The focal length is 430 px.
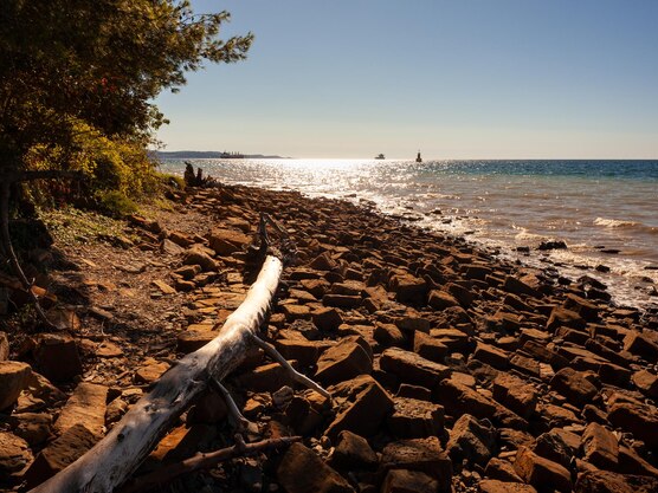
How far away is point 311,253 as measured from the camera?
1026cm

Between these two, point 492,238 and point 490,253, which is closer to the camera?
point 490,253

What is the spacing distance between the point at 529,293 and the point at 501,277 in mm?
899

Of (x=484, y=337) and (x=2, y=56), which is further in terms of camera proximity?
(x=484, y=337)

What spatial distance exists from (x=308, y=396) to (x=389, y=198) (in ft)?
102

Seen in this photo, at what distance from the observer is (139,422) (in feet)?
8.94

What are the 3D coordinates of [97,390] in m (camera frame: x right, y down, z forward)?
(-1.90, 1.19, 3.53)

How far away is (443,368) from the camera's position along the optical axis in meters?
4.58

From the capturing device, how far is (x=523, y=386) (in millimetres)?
4632

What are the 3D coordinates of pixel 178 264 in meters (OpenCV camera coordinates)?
(-2.69, 0.32, 7.67)

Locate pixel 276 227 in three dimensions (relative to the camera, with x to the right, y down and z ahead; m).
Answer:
(-1.50, -0.54, 12.28)

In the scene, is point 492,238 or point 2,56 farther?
point 492,238

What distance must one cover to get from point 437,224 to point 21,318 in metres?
18.0

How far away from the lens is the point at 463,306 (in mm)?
7899

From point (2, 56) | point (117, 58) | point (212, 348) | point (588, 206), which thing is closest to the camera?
point (212, 348)

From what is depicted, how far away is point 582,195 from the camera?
105ft

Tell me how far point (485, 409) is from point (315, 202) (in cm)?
2108

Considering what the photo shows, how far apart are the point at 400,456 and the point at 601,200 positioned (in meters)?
31.6

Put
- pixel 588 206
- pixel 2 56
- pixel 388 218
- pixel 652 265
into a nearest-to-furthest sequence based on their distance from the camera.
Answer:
pixel 2 56, pixel 652 265, pixel 388 218, pixel 588 206

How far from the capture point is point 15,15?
413 cm

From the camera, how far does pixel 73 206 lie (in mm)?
8922

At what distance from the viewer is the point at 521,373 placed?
213 inches

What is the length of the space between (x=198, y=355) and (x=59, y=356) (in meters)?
1.33
